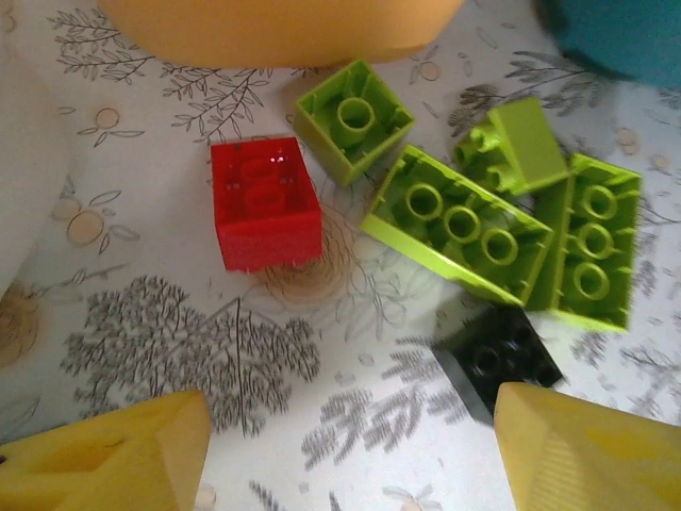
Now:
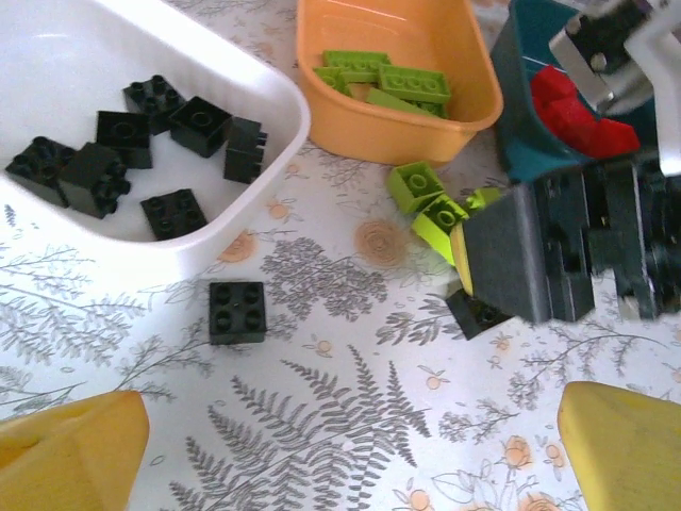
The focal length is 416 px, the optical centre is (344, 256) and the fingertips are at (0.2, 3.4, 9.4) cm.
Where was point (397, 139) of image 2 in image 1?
[300, 21]
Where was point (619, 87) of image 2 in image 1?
out of view
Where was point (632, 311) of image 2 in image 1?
out of view
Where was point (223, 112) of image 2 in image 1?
out of view
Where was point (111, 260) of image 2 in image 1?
out of view
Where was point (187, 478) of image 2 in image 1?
out of view
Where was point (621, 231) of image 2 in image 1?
out of view
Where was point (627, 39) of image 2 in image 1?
out of view
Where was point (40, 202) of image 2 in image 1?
out of view
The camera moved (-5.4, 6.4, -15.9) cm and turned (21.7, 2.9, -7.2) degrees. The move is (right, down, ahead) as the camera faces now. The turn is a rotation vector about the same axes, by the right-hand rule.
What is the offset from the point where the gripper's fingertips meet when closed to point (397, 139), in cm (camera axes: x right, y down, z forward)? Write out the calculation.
Match in image 1: (300, 21)
Lens distortion: small
Corrected for the turn = (300, 21) rotated by (-21.7, -2.9, 7.2) degrees = (302, 194)
Disparity in x = 302 - 397 = -95 px
Pixels from centre = 302 - 344 = -42 px
Depth = (focal length * move right - pixels from centre * move ahead) / disparity = (416 * (-5.4) - (-42) * (-15.9)) / (-95) = (-2246.4 - 667.8) / (-95) = -2914.2 / (-95) = 30.7 cm
Right of the camera = (x - centre x) * depth / focal length = (397 - 344) * 30.7 / 416 = 3.9 cm
Down from the camera = (y - centre y) * depth / focal length = (139 - 256) * 30.7 / 416 = -8.6 cm
From the fingertips = (right, down, depth) - fingertips = (3.9, -8.6, 30.7) - (0.2, 3.4, 9.4) = (3.7, -12.0, 21.3) cm
Would closing now pinch that exact spot? no
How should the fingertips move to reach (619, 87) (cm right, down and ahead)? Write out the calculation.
Match in image 1: out of view, so can't triangulate
Depth: about 15.9 cm
Right of the camera: about 10.7 cm
Down from the camera: about -6.5 cm
From the fingertips = (right, down, depth) - fingertips = (10.7, -6.5, 15.9) - (0.2, 3.4, 9.4) = (10.5, -9.9, 6.5) cm
Would closing now pinch that exact spot? no
